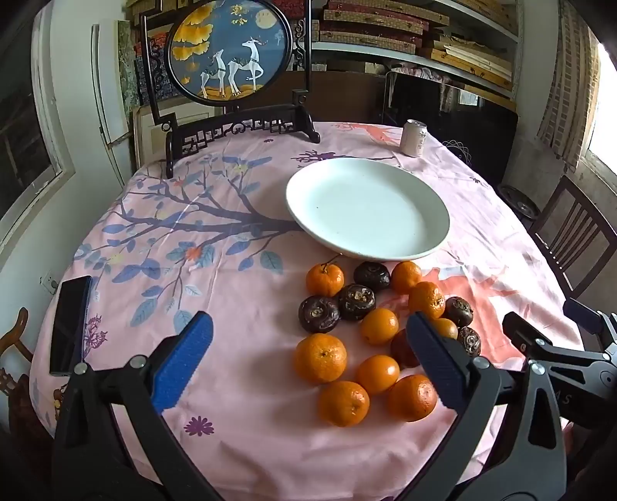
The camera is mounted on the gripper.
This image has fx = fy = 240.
Input: How far away from the viewer does point <338, 56> sit? [cm] A rough figure will do.
Output: It's about 103cm away.
Input: Does point <326, 440> appear deeper in the image than point <190, 210>? (yes/no)
Output: no
Input: Tell me if point <427, 253> is farther away than point <429, 351>. (yes/no)
Output: yes
Input: What is the distance between the camera and point <310, 177>? [cm] A rough figure will do.
Output: Roughly 39cm from the viewpoint.
